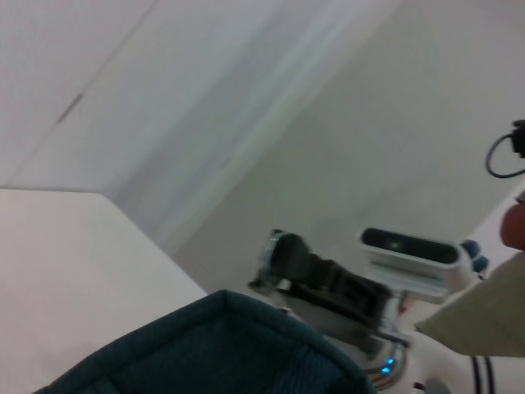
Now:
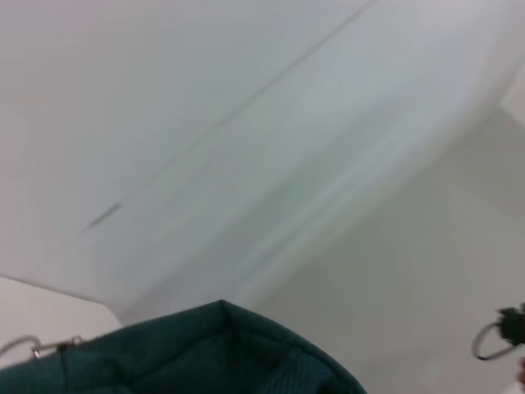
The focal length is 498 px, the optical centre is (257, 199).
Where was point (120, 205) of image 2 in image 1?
[82, 96]
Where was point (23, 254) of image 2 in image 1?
out of view
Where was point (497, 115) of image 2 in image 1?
out of view
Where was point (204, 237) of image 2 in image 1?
[184, 110]
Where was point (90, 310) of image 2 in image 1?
[87, 201]
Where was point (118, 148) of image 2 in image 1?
[58, 36]
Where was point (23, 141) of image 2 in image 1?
out of view
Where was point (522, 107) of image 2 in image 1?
out of view
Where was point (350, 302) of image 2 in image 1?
[347, 145]
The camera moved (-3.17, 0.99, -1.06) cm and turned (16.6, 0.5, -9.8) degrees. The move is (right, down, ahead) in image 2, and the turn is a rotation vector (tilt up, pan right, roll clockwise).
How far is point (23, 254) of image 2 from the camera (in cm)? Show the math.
Same point in image 1: out of view, so can't triangulate
Depth ≈ 54.0 cm
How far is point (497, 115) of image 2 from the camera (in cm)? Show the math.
Same point in image 1: out of view, so can't triangulate
Depth ≈ 160.3 cm
